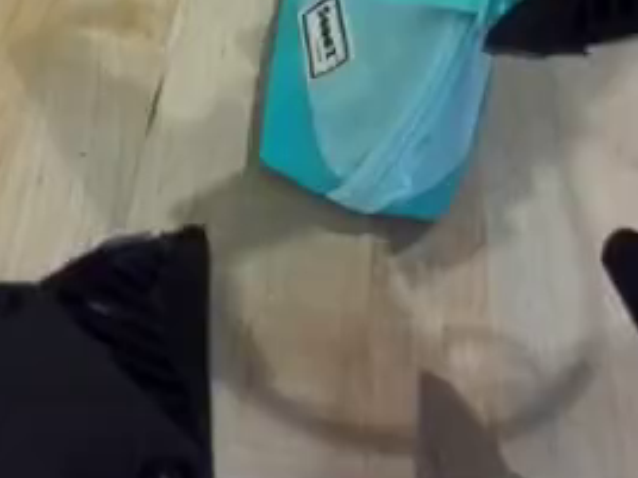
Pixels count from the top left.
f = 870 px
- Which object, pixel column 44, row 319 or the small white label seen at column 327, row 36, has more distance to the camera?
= small white label seen at column 327, row 36
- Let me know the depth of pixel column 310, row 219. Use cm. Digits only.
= 32.7
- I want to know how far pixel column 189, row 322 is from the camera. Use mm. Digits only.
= 164
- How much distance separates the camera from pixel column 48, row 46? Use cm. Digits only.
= 33.5
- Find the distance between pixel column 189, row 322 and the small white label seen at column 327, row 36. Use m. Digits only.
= 0.176
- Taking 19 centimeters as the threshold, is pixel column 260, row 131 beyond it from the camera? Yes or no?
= yes
